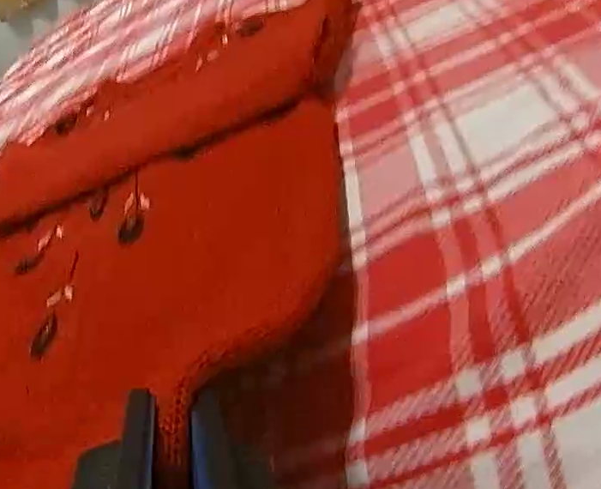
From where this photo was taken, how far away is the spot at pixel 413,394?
0.157 m
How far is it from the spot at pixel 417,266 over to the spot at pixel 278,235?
0.077 m
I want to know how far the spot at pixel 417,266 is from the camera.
0.196 m
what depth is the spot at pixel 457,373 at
0.152 m
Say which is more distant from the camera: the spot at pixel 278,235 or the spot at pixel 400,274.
The spot at pixel 278,235
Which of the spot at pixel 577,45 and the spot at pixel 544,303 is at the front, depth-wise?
The spot at pixel 544,303
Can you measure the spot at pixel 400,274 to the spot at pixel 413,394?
0.053 m
